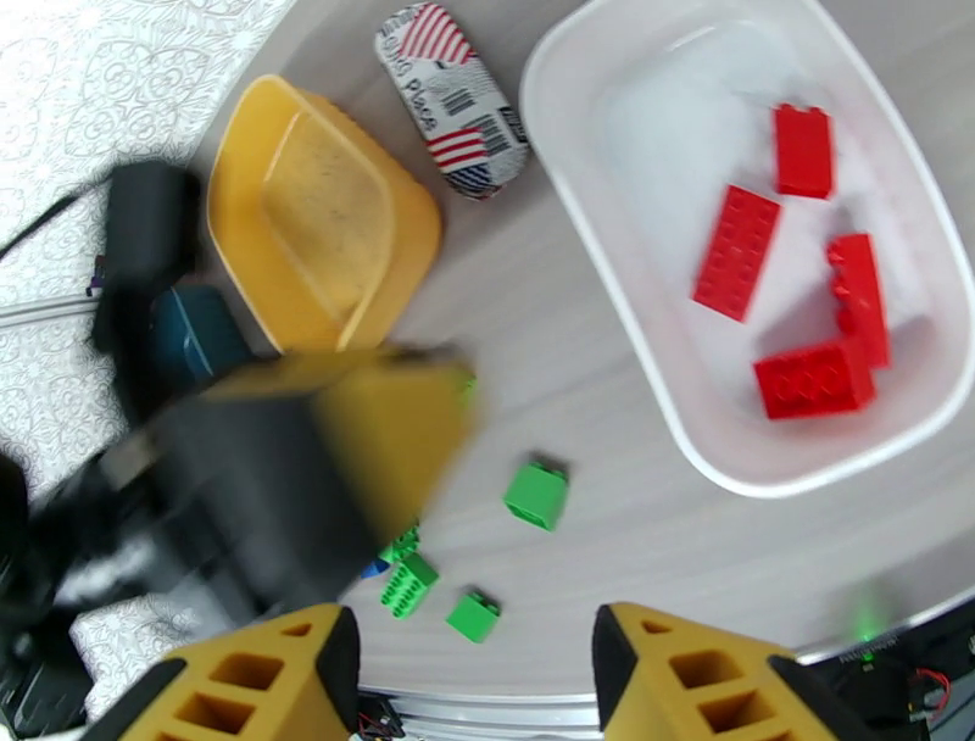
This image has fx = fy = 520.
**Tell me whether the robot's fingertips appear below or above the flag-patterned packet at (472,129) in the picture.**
In the picture, the robot's fingertips are below the flag-patterned packet at (472,129).

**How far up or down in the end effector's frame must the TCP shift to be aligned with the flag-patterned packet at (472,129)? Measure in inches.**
Move 3 in up.

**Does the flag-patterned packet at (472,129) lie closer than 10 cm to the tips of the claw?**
No

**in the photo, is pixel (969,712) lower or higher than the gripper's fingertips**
Pixel (969,712) is lower in the photo.

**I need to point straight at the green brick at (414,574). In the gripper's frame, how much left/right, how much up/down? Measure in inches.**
Move 2 in left and 9 in down.

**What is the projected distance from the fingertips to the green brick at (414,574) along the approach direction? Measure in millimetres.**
Looks like 221 mm.

